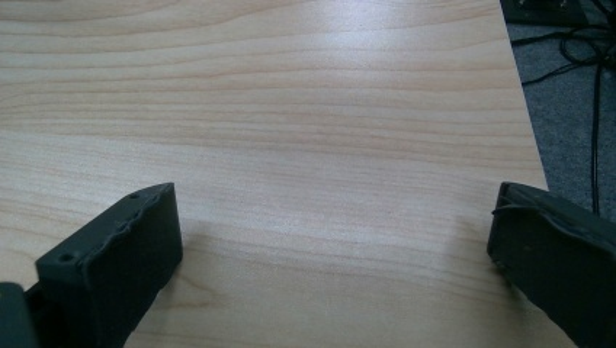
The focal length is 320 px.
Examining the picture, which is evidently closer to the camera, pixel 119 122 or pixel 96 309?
pixel 96 309

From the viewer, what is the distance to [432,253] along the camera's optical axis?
9.8cm

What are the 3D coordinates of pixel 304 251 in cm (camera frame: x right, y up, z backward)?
(-0.1, -2.4, -9.8)

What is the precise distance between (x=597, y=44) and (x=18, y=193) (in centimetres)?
162.1

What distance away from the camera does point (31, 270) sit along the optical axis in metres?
0.09

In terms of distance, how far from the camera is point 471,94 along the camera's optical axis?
0.13 metres

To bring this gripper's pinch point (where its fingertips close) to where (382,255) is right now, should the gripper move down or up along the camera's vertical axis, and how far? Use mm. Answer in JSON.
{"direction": "down", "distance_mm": 19}

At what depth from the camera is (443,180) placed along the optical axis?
0.11m

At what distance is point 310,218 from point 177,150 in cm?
5.4

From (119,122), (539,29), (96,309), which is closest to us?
(96,309)

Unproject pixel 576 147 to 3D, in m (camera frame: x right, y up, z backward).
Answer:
(0.817, 0.081, -0.953)

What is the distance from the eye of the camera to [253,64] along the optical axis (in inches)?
5.26

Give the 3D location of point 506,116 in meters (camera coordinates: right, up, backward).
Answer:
(0.077, 0.022, -0.122)

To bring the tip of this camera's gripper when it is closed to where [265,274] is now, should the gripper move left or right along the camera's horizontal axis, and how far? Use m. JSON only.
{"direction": "left", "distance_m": 0.022}

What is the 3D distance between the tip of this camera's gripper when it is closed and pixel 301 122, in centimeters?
2.9

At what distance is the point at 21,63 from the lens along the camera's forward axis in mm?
134

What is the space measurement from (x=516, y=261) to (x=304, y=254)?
5.6 centimetres

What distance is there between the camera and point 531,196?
0.07 m

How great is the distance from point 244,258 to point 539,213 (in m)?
0.08

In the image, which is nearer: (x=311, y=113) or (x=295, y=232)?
(x=295, y=232)

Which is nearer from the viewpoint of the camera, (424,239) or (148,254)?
(148,254)

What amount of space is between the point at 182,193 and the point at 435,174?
3.44 inches

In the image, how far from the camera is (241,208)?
0.343ft

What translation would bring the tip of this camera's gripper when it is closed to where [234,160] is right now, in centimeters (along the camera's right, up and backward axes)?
(-3.5, 1.1, 0.0)

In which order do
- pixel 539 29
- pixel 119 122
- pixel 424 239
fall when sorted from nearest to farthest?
pixel 424 239 < pixel 119 122 < pixel 539 29

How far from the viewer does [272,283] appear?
0.308ft

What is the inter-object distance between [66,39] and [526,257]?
0.623ft
